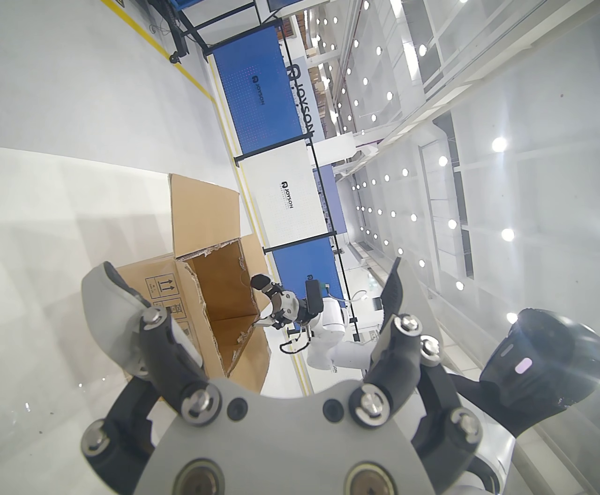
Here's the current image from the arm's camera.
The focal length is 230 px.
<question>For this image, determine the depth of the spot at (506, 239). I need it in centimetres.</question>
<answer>381.1</answer>
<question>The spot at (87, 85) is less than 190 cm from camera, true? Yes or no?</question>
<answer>Yes</answer>
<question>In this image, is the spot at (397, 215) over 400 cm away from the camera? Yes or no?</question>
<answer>Yes</answer>
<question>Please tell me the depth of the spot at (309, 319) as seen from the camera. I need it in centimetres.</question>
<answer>54.8</answer>
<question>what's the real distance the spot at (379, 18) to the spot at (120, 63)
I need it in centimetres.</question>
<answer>583.2</answer>
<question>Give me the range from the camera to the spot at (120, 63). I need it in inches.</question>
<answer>52.9</answer>
